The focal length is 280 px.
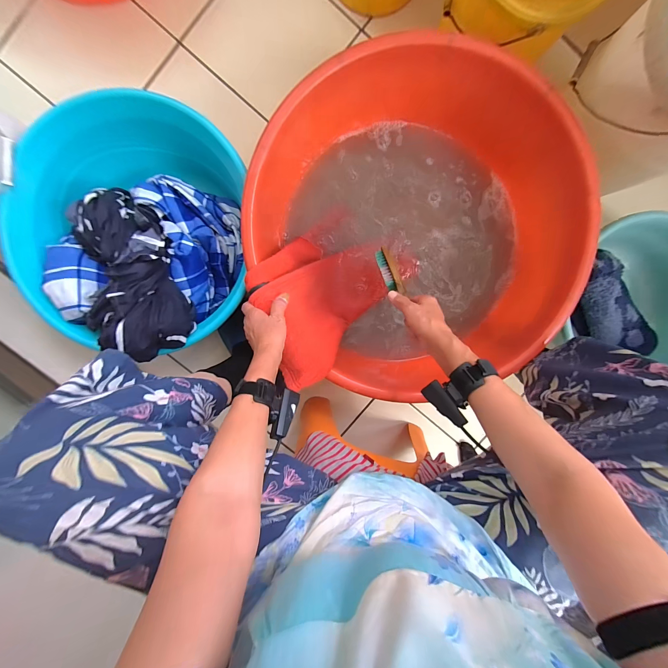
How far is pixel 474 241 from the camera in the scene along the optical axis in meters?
0.675

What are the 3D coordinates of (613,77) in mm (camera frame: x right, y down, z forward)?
(458, -420, 466)

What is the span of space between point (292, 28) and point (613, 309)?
1.025m

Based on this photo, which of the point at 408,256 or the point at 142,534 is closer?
the point at 142,534

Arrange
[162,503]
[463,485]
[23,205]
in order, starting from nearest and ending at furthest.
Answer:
1. [162,503]
2. [463,485]
3. [23,205]

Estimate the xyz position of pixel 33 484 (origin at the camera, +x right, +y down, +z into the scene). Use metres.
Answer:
(-0.256, 0.128, 0.242)

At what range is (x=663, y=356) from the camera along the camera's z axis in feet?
2.301

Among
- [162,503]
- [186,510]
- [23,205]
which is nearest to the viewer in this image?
[186,510]

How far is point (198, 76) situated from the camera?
2.240ft

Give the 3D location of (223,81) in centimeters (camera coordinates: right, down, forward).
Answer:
(-26.4, -60.4, 68.0)

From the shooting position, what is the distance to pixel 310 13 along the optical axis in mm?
673

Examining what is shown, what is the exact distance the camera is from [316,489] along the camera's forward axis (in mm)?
422

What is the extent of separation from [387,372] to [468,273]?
31.4 centimetres

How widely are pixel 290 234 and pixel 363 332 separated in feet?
0.975

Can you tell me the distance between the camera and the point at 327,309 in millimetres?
651

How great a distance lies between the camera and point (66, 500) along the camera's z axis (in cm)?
25.0

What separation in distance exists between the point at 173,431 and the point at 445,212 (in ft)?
2.292

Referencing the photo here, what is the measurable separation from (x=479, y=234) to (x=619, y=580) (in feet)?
2.110

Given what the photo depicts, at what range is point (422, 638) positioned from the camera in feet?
0.545

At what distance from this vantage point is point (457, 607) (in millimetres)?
199

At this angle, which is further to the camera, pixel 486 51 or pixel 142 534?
pixel 486 51

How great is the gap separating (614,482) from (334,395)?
0.560 m

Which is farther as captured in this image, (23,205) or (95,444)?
(23,205)
